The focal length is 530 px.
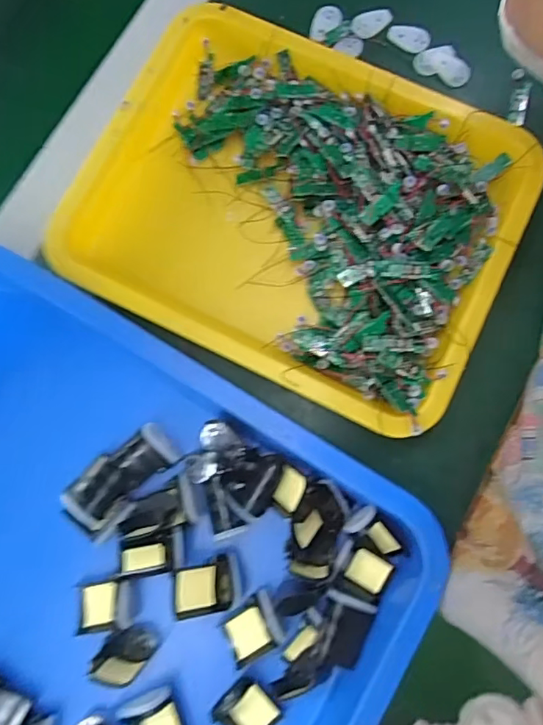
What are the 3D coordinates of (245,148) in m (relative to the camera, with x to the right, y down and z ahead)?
(-0.021, -0.177, 0.424)

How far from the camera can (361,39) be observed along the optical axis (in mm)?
432

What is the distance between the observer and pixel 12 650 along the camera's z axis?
1.361 ft

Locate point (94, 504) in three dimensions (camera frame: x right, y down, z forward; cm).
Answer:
(-12.3, 9.8, 39.4)

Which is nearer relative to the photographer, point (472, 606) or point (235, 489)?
point (472, 606)

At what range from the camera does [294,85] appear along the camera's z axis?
41.4 cm

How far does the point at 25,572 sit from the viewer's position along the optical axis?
43.0 centimetres

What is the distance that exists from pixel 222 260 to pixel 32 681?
330 mm

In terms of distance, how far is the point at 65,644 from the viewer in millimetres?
419

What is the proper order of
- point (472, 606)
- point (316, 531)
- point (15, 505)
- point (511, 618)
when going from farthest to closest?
1. point (15, 505)
2. point (316, 531)
3. point (472, 606)
4. point (511, 618)

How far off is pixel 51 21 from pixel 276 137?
3.409 ft

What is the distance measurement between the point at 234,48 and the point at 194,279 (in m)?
0.203

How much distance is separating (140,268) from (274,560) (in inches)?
9.44

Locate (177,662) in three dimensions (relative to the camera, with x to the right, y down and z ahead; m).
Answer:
(-0.064, 0.208, 0.399)

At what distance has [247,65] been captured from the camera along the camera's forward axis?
1.391ft

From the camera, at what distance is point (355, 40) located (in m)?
0.434

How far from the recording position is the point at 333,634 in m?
0.365

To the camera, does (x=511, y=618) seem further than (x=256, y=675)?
No

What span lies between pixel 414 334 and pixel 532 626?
0.195 meters

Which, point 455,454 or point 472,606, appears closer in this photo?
point 472,606

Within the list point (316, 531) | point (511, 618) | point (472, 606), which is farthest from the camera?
point (316, 531)

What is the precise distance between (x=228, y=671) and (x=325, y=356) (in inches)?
9.04

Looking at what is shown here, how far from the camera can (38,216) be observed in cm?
46.9
